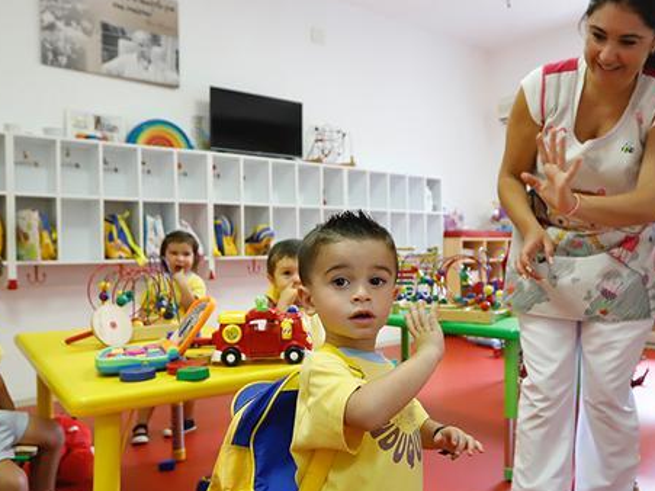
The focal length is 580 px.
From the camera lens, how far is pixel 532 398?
5.11 ft

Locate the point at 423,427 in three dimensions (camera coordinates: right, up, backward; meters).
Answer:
(0.18, -0.33, -1.05)

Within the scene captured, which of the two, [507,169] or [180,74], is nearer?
[507,169]

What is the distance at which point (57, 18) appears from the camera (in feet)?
14.6

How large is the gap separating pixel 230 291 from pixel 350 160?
1689 millimetres

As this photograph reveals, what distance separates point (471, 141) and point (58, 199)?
4696 millimetres

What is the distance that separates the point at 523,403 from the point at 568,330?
248 millimetres

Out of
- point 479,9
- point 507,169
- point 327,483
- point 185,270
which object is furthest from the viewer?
point 479,9

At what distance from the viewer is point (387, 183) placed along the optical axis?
5.79 meters

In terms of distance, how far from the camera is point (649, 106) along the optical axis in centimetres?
141

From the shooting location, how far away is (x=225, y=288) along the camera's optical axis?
5.21 m

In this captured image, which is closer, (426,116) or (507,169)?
(507,169)

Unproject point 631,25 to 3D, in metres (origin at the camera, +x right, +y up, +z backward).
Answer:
(0.72, 0.53, -1.30)

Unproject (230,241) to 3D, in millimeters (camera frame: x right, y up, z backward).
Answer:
(-748, 26, -4964)

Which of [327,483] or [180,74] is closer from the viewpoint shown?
[327,483]

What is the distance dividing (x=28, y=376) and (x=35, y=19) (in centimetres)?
241

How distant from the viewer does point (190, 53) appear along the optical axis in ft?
16.6

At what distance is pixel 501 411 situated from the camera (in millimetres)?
3420

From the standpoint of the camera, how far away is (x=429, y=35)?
6684mm

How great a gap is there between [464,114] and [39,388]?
18.9 feet

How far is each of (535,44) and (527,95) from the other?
5.77 meters

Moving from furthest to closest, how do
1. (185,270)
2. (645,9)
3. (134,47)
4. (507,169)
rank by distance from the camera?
(134,47) → (185,270) → (507,169) → (645,9)

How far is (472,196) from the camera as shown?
716cm
